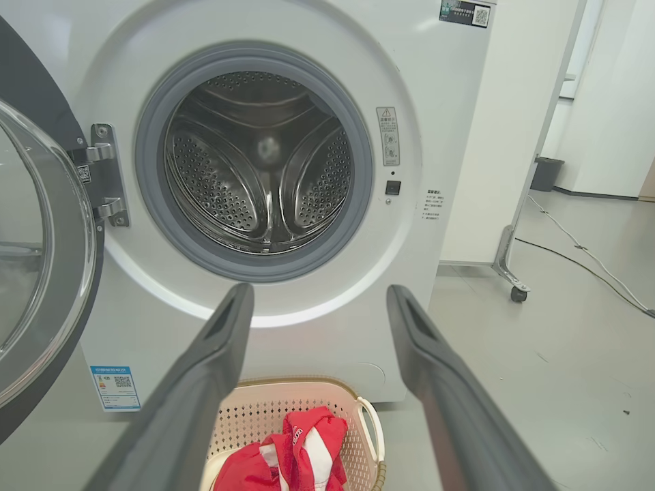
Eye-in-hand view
Q1. I'd like to know the distance between pixel (344, 277) and pixel (104, 39). Report lengths in centimetres.
A1. 45.3 cm

Q2. Estimate the camera's range to pixel (375, 212). Report lengths in centimetres.
A2. 53.1 cm

Q3. What distance is there between pixel (375, 212) and pixel (542, 441)? Report lengths in centimetres.
A3. 59.1 cm

Q4. what's the gap in depth from pixel (344, 277) to pixel (494, 361)
Report lengths in centimetres.
A4. 30.9 cm

